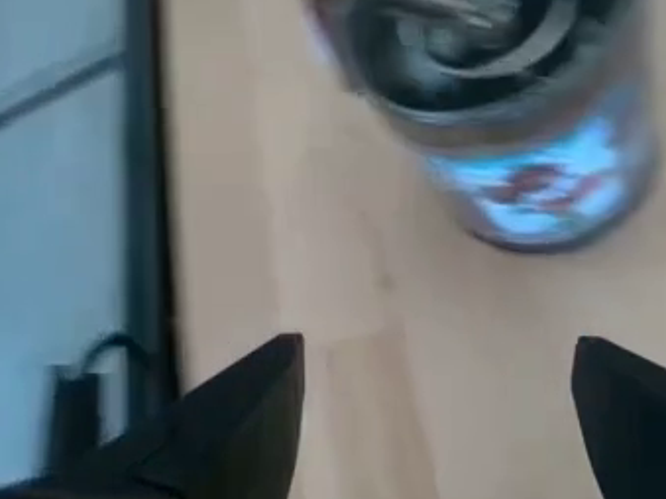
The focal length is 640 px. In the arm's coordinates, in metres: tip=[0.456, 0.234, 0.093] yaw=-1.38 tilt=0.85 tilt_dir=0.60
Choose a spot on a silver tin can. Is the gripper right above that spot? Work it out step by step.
Silver tin can: at (517, 61)
Spot straight below the gripper: (560, 434)
Error right in the image ≈ 0.013 m (as if seen from straight overhead; perspective puts the point's pixel left of the landing spot)
Error up in the image ≈ 0.076 m
Image right, in the arm's axes = (cos(yaw), sin(yaw)) = (cos(-1.38), sin(-1.38)) = (0.190, -0.982)
Image up, in the arm's axes = (-sin(yaw), cos(yaw)) = (0.982, 0.190)
Move = error right × image right + error up × image up = 0.013 × (0.190, -0.982) + 0.076 × (0.982, 0.190) = (0.077, 0.002) m
New position = tip + move = (0.456, 0.234) + (0.077, 0.002) = (0.533, 0.236) m
Length of the move = √(0.077² + 0.002²) = 0.077 m
Lined up (within 0.02 m)? 0.077 ≥ 0.02, so no
